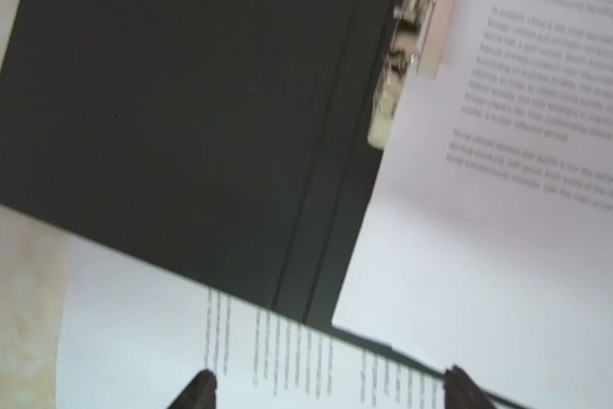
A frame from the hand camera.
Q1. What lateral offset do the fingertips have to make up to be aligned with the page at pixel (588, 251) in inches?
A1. Measured sideways from the fingers, the position of the page at pixel (588, 251) is 5.3 inches to the right.

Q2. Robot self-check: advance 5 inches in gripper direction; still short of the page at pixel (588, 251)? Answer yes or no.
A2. No.

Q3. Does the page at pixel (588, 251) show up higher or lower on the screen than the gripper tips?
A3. In the photo, the page at pixel (588, 251) appears higher than the gripper tips.

